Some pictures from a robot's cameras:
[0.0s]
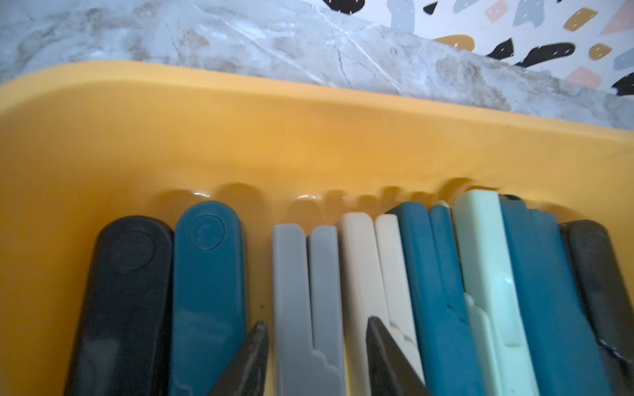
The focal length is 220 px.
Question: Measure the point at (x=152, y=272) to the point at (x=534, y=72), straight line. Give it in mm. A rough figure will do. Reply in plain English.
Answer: Measured in 3D, the distance from the point at (x=152, y=272) to the point at (x=534, y=72) is 370 millimetres.

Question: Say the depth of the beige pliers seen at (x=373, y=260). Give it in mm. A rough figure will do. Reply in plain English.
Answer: The beige pliers seen at (x=373, y=260) lie at roughly 113 millimetres from the camera.

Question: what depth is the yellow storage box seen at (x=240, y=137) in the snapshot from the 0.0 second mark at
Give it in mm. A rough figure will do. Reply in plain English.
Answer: The image puts the yellow storage box seen at (x=240, y=137) in the snapshot from the 0.0 second mark at a depth of 95 millimetres.

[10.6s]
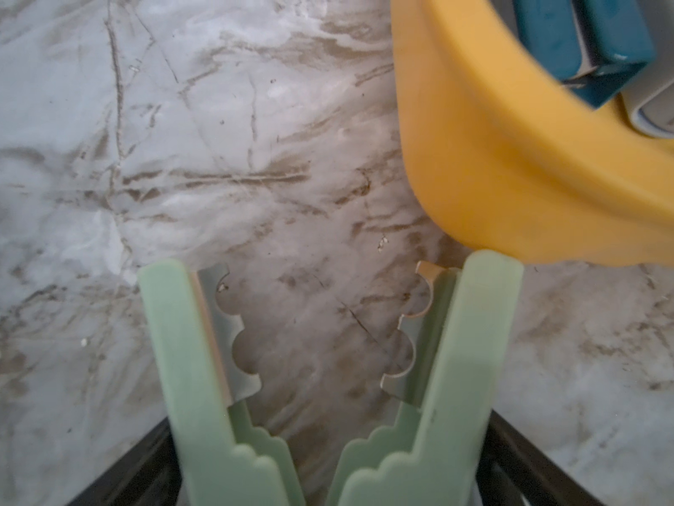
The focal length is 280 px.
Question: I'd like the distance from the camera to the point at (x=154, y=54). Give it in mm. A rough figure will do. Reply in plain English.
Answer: Seen from the camera, the point at (x=154, y=54) lies at a depth of 130 millimetres.

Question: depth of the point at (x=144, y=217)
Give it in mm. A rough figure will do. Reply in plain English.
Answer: The point at (x=144, y=217) is at a depth of 112 millimetres.

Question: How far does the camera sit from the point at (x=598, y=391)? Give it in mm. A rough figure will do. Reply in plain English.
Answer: The point at (x=598, y=391) has a depth from the camera of 100 millimetres.

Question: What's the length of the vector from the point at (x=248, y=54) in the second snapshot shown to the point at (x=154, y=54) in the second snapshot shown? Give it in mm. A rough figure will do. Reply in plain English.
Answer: The estimated distance from the point at (x=154, y=54) in the second snapshot shown to the point at (x=248, y=54) in the second snapshot shown is 44 millimetres.

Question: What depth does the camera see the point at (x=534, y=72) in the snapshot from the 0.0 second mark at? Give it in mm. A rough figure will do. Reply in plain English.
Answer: In camera coordinates, the point at (x=534, y=72) in the snapshot from the 0.0 second mark has a depth of 235 millimetres.

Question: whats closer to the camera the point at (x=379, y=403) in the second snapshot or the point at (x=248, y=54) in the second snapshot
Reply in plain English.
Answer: Looking at the point at (x=379, y=403) in the second snapshot and the point at (x=248, y=54) in the second snapshot, what sits nearer the lens is the point at (x=379, y=403) in the second snapshot.

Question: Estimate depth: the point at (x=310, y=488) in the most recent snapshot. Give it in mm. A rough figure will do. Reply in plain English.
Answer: As far as I can tell, the point at (x=310, y=488) in the most recent snapshot is 91 millimetres from the camera.

